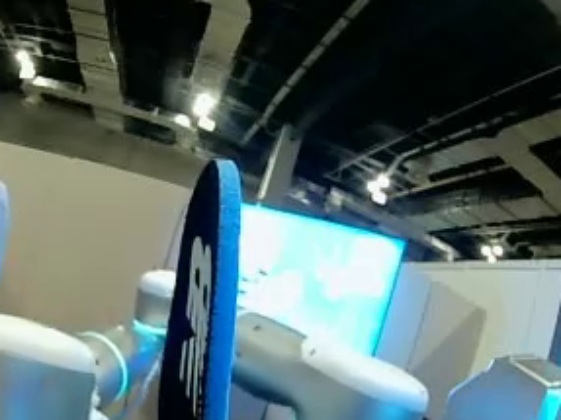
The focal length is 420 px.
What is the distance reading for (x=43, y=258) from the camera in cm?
206.6

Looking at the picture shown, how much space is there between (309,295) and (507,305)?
64.10 inches

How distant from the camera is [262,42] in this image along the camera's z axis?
471.7 centimetres

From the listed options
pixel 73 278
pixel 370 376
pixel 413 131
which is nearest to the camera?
pixel 370 376

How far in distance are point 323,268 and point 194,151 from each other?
5.598 meters

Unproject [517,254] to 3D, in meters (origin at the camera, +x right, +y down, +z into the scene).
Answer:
(4.336, 0.558, 6.655)

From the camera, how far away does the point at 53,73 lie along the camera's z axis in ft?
19.600

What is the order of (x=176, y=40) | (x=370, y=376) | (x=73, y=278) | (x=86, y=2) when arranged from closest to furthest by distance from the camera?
(x=370, y=376)
(x=73, y=278)
(x=86, y=2)
(x=176, y=40)

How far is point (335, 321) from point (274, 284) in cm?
33.5

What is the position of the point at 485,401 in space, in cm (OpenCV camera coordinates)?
(30.5, 24.9, 49.3)

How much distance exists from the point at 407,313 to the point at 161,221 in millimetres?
1618

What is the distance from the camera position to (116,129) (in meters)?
6.779

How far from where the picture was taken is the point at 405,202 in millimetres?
7188

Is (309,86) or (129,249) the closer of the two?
(129,249)

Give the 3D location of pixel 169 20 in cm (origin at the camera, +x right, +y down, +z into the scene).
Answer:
(-124.6, -241.2, 462.1)

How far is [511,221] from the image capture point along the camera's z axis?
256.47 inches

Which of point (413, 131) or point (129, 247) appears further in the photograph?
point (413, 131)

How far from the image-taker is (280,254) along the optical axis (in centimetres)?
194.0

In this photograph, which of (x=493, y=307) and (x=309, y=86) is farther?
(x=309, y=86)

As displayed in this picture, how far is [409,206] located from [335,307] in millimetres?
5766

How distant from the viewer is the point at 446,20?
3.571 metres

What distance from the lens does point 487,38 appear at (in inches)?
139.81

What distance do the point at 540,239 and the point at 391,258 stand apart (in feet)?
19.998
